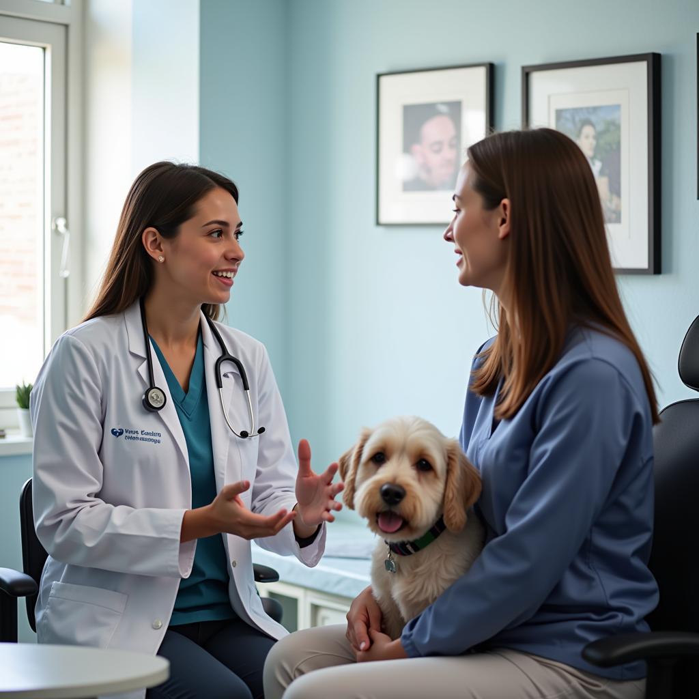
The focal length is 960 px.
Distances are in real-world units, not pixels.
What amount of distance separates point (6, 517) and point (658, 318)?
213cm

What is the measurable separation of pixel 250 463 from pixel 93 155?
1.95m

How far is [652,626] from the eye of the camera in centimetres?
165

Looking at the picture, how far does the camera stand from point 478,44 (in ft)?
9.61

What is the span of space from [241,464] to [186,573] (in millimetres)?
279

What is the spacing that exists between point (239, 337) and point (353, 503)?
2.12 ft

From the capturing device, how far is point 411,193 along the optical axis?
10.2 ft

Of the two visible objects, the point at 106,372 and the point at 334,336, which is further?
the point at 334,336

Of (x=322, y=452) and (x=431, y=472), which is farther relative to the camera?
(x=322, y=452)

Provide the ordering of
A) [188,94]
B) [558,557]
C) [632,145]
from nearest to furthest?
[558,557]
[632,145]
[188,94]

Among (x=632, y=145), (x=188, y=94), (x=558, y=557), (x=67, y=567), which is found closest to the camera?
(x=558, y=557)

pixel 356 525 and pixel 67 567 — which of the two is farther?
pixel 356 525

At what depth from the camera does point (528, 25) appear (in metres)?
2.81

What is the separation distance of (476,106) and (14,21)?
164 centimetres

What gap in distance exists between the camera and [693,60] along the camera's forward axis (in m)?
2.48

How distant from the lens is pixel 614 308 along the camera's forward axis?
5.06ft

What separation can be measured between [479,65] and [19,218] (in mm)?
1720

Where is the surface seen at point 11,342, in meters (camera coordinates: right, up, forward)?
(-1.21, 0.03, 3.44)

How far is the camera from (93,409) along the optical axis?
1.78 metres

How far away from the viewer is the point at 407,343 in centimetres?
318

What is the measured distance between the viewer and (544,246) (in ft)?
5.01

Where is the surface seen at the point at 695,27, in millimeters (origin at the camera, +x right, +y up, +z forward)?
(893, 830, 2479)

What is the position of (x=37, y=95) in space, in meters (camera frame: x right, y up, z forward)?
(-1.12, 0.91, 3.46)
